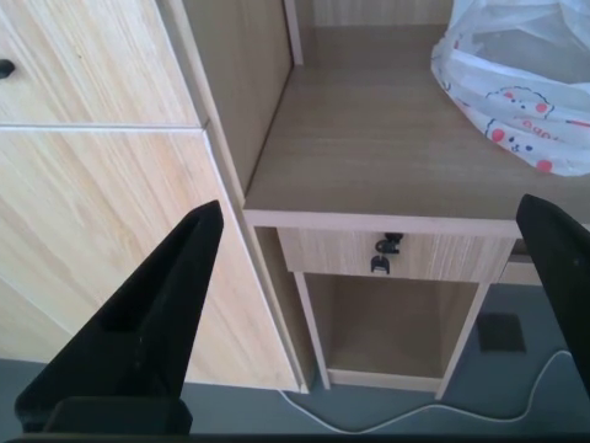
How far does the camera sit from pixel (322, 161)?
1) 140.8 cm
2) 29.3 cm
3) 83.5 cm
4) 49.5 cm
4
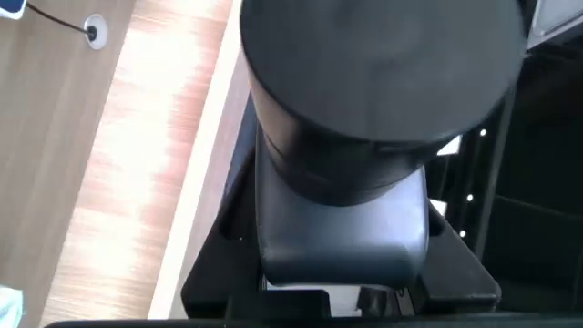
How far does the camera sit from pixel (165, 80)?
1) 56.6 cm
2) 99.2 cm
1
